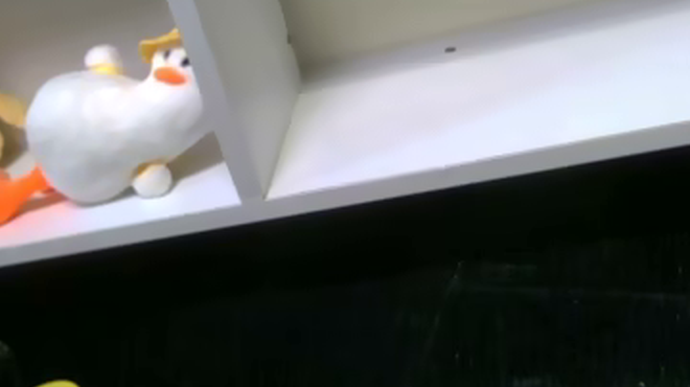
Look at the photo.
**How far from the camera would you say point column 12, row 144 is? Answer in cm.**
Around 46.4 cm.

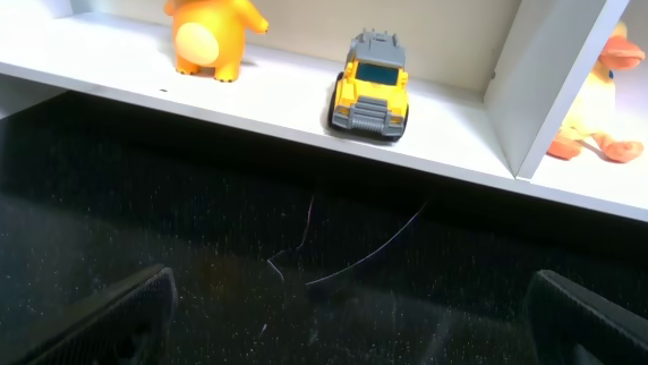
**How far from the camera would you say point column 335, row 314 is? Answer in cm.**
Around 27.5 cm.

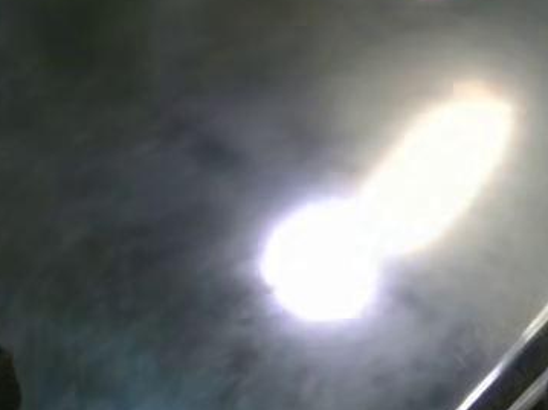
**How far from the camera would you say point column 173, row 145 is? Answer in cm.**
Around 25.4 cm.

